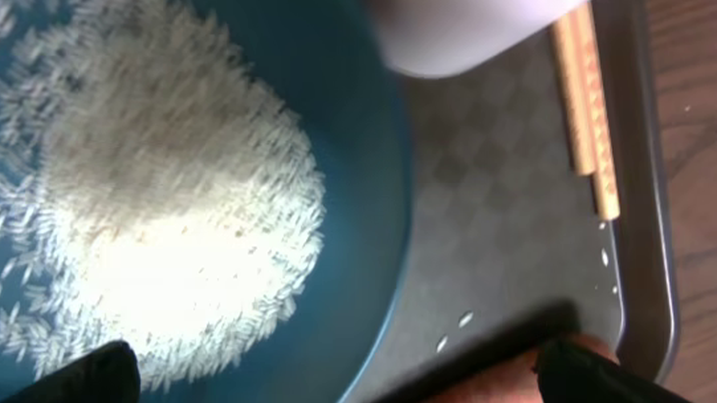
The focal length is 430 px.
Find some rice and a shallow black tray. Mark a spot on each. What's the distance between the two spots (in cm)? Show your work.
Rice: at (151, 203), depth ~ 15.5 cm
Shallow black tray: at (510, 240), depth ~ 18.1 cm
Gap in the image plane ~ 14.1 cm
Depth gap = 18.1 - 15.5 = 2.6 cm
Distance = sqrt(gap in the image plane**2 + depth gap**2) = sqrt(14.1**2 + 2.6**2) = 14.3 cm
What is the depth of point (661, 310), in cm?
18.6
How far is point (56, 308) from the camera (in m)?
0.158
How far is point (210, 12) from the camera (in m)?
0.145
